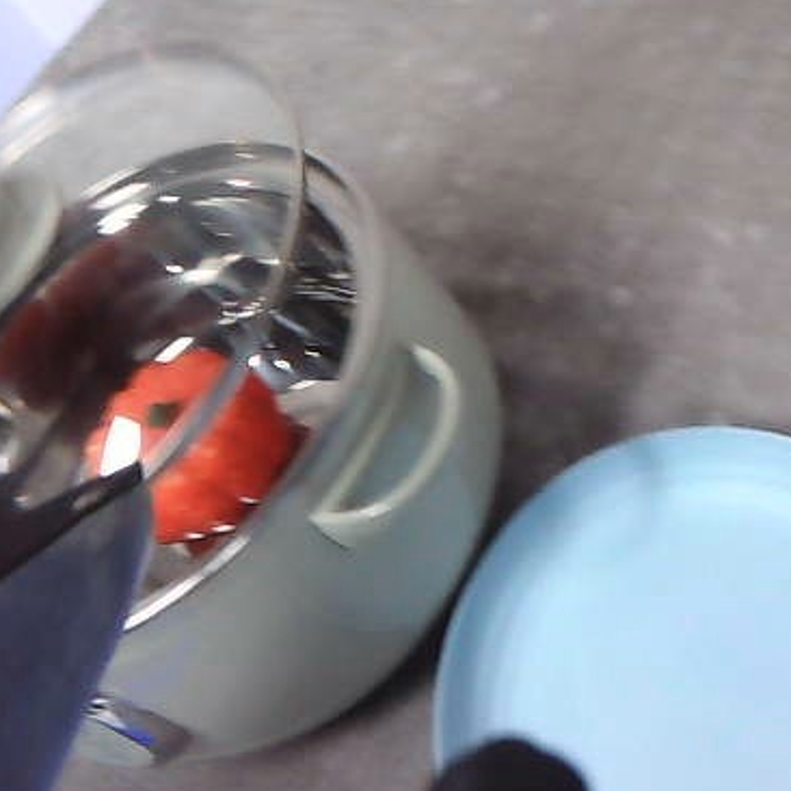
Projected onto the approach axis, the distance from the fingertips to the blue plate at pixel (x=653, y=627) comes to 19.2 cm.
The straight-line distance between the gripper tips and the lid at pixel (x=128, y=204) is 37.4 cm.
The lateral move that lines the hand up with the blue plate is 6.2 cm right.
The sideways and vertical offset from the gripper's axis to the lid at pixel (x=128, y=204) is 17.1 cm left and 5.1 cm down.
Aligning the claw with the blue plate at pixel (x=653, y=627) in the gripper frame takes 6.2 cm right and 18.4 cm down.
